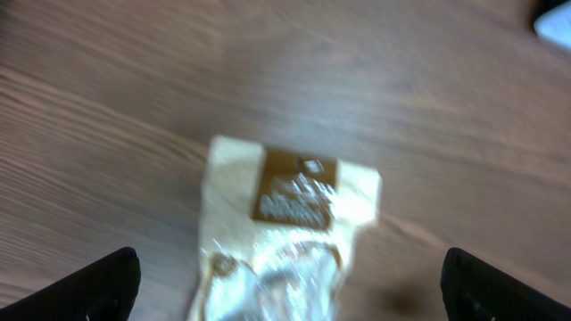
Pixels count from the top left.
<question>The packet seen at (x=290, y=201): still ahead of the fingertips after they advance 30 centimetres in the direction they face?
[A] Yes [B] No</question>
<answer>B</answer>
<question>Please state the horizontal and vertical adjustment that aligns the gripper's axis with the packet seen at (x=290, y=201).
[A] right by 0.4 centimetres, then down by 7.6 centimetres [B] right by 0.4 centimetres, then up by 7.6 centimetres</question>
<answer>A</answer>
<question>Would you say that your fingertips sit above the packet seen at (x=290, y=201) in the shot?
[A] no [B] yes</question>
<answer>A</answer>
